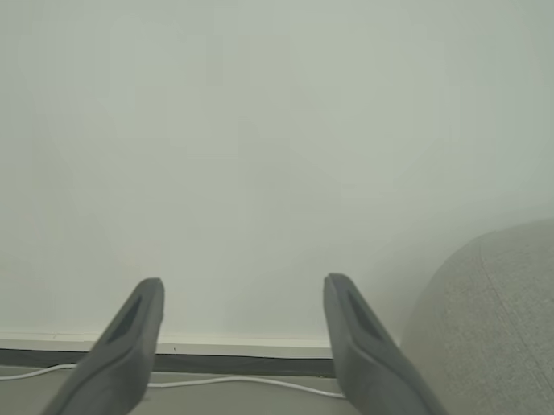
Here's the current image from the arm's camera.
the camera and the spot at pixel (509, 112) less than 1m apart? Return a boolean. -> true
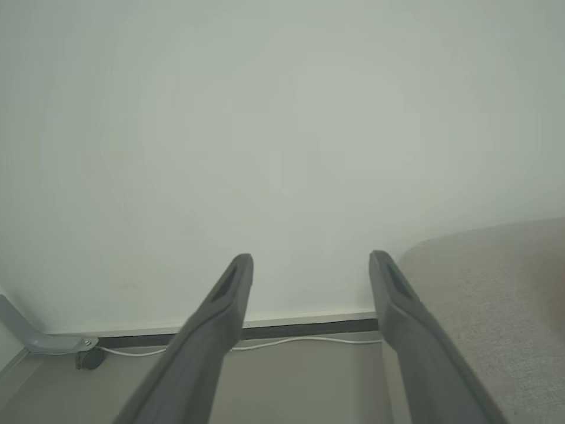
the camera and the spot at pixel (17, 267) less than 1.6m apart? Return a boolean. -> true
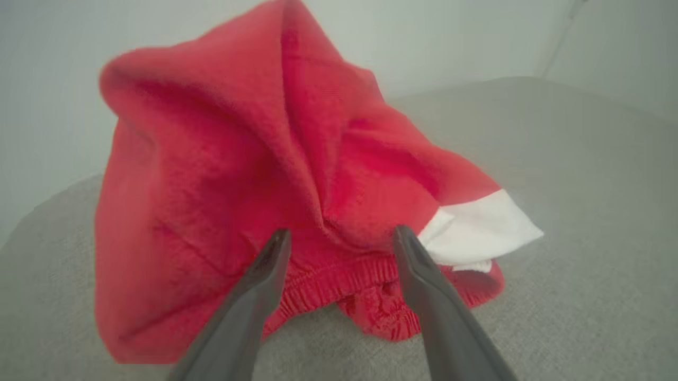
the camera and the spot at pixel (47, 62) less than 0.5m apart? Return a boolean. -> true
